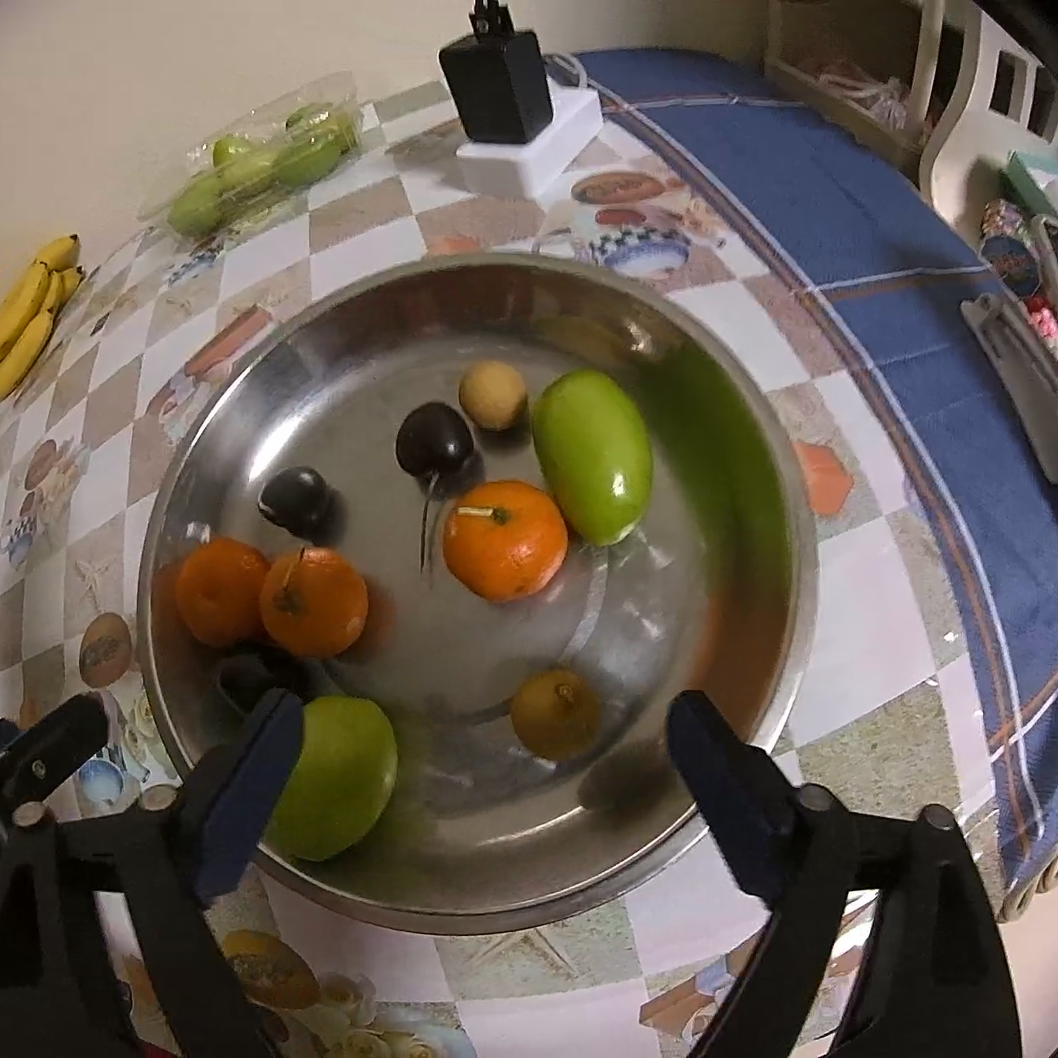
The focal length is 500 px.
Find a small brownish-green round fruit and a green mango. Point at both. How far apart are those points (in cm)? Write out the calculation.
Small brownish-green round fruit: at (554, 706), depth ~ 13.1 cm
Green mango: at (590, 435), depth ~ 13.7 cm
Offset in the image plane ~ 7.6 cm
Depth offset = 13.7 - 13.1 = 0.6 cm
Total distance = sqrt(offset in the image plane**2 + depth offset**2) = sqrt(7.6**2 + 0.6**2) = 7.6 cm
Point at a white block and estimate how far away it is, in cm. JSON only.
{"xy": [500, 170], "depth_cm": 20.7}
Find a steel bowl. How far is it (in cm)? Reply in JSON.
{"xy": [491, 839], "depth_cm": 13.8}
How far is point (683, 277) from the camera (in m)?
0.184
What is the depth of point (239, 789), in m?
0.076
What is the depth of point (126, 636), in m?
0.198
